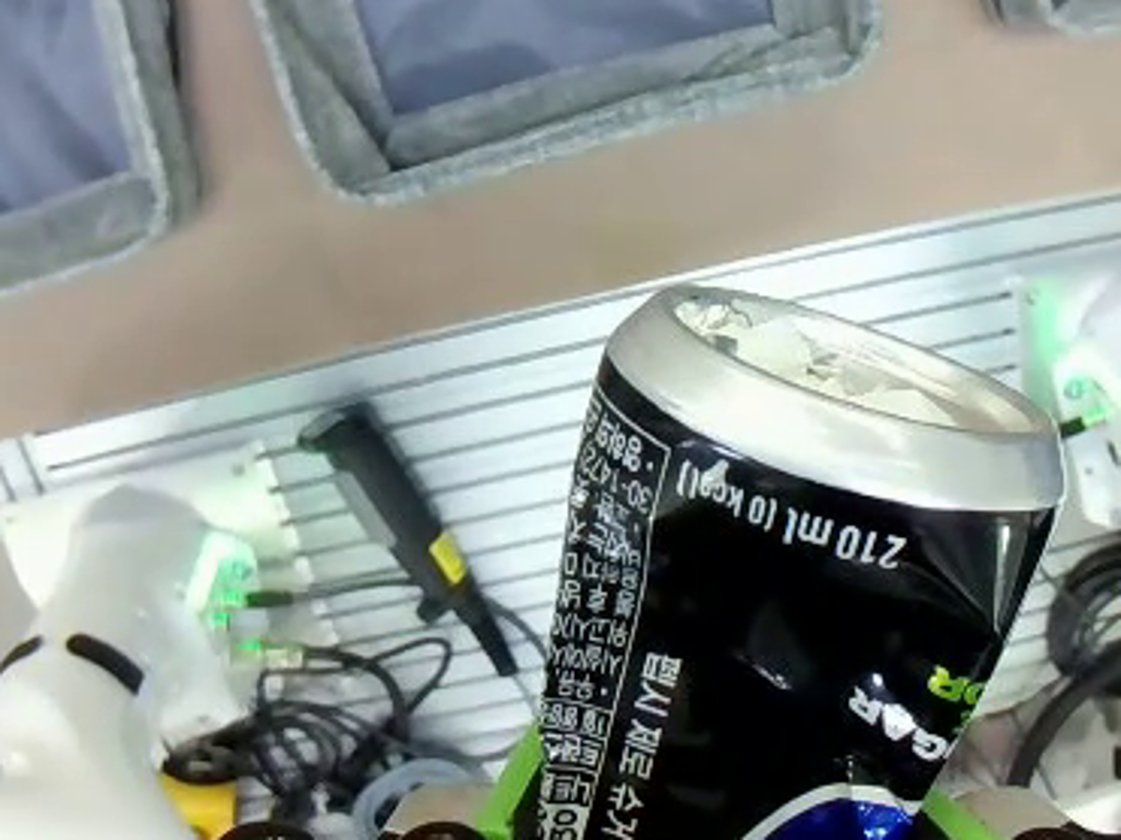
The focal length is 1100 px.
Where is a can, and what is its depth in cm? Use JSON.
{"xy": [814, 506], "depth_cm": 9.5}
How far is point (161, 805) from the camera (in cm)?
55.4
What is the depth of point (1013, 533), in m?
0.10
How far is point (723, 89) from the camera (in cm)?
50.7
